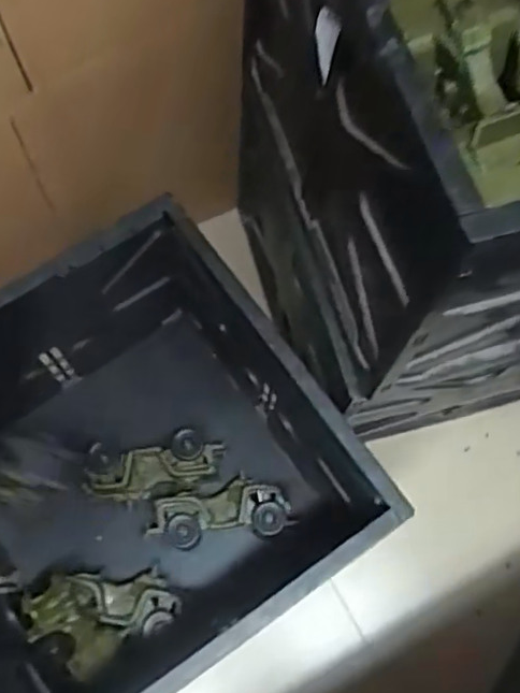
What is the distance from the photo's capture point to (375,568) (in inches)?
39.20

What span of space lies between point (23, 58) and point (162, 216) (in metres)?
0.214

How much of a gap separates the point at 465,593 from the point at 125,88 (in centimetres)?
78.3

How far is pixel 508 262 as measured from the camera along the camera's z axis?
469 mm

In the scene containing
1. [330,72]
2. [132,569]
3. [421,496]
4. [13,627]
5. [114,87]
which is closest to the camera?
[330,72]

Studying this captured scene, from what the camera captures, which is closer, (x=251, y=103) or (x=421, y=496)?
(x=251, y=103)

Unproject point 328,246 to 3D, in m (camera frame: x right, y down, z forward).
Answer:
(0.070, -0.103, 0.715)

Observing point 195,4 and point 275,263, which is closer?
point 195,4

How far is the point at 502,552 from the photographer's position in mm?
974

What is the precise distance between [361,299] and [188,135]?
345 mm

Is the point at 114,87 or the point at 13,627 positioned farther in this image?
the point at 13,627

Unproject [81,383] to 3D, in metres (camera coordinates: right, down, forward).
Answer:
(-0.267, 0.055, 1.016)

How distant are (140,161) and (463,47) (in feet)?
1.678

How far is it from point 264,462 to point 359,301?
411mm

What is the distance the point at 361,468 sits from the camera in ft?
2.257

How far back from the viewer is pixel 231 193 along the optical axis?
976 mm

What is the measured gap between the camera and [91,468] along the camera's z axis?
88.7 centimetres

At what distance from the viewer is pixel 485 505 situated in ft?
3.306

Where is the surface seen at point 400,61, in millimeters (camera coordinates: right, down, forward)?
(85, -173, 425)

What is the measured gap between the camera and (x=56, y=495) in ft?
2.757

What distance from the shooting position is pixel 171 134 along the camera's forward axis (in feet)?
2.717

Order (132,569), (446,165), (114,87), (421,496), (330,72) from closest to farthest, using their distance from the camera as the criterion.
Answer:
(446,165) < (330,72) < (114,87) < (132,569) < (421,496)

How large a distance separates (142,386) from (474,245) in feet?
2.305
